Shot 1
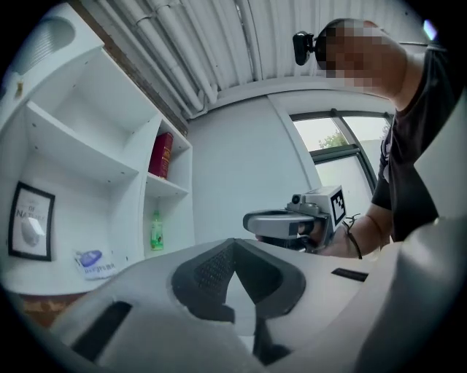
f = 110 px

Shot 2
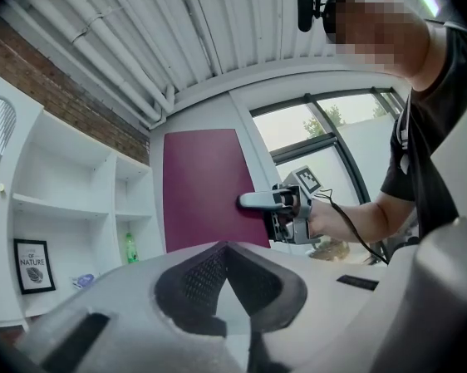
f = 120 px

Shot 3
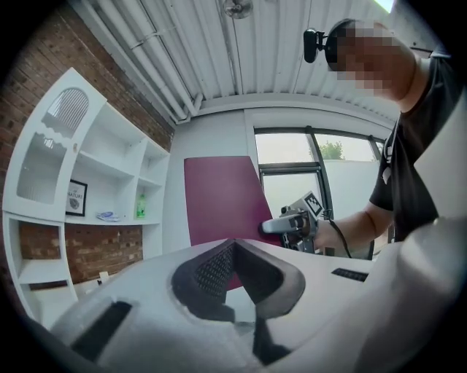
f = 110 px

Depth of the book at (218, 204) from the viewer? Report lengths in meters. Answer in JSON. {"estimate_m": 0.204}
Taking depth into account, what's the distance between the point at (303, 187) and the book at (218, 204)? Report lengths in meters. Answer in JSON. {"estimate_m": 1.528}
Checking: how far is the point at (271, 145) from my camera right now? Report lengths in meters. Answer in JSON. {"estimate_m": 1.606}
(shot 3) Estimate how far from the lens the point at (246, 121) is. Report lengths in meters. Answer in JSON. {"estimate_m": 1.366}
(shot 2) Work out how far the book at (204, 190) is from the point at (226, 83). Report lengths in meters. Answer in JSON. {"estimate_m": 1.439}
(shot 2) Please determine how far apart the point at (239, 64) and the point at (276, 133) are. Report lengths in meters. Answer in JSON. {"estimate_m": 0.952}
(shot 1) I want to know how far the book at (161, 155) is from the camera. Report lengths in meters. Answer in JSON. {"estimate_m": 0.439}
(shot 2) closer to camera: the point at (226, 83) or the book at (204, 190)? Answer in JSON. {"estimate": "book at (204, 190)"}
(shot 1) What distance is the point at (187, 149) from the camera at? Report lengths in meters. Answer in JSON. {"estimate_m": 0.666}
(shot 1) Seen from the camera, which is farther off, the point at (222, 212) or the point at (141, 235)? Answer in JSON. {"estimate": "point at (222, 212)"}
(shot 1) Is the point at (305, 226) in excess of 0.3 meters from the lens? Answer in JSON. {"estimate": false}
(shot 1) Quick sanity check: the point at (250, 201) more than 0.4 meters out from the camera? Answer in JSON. {"estimate": true}
